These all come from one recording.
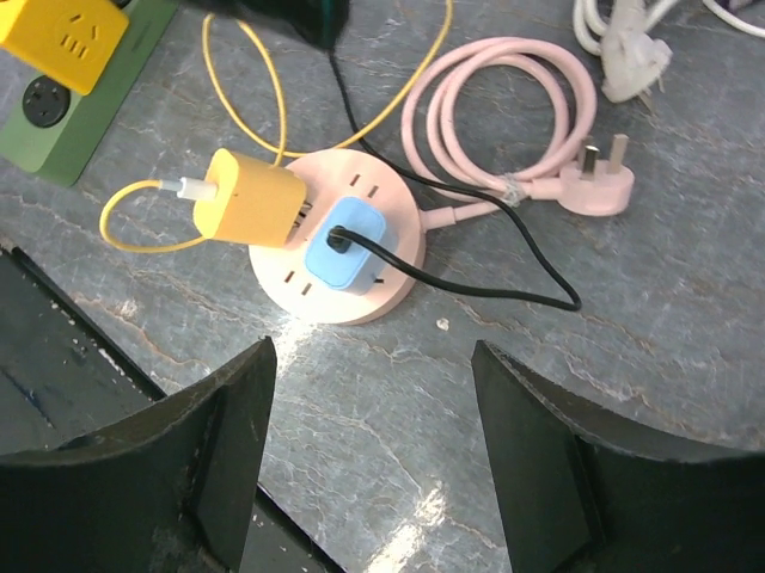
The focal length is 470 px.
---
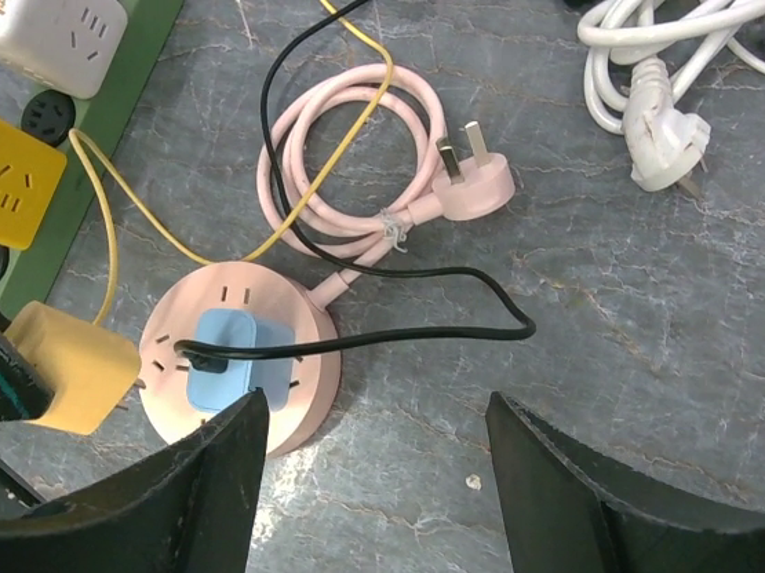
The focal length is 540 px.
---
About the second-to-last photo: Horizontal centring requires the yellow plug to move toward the right.
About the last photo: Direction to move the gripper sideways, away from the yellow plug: right.
